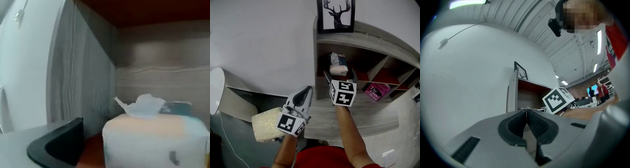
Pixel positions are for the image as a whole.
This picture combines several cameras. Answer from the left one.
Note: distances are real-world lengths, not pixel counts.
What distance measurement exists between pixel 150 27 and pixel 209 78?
148mm

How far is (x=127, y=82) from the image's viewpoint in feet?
0.728

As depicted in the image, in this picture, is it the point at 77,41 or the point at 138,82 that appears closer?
the point at 77,41

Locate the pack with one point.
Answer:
[157,151]

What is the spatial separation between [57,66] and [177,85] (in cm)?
18.2

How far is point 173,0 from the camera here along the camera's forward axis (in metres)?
0.113

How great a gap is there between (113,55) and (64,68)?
11.4 centimetres

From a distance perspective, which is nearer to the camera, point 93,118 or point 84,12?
point 84,12

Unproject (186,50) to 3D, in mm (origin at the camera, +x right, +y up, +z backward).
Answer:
(136, 56, -153)

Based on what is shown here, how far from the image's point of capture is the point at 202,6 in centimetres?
10.2

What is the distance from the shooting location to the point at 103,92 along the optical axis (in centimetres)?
21.0

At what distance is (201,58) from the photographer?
13.8 cm

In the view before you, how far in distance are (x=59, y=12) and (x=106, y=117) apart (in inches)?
7.23

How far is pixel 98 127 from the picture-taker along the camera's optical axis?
20.1 cm

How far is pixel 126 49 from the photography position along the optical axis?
22.1 centimetres

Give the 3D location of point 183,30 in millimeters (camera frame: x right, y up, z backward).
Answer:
(135, 96, -153)

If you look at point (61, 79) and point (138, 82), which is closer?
point (61, 79)

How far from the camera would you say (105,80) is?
0.702 feet
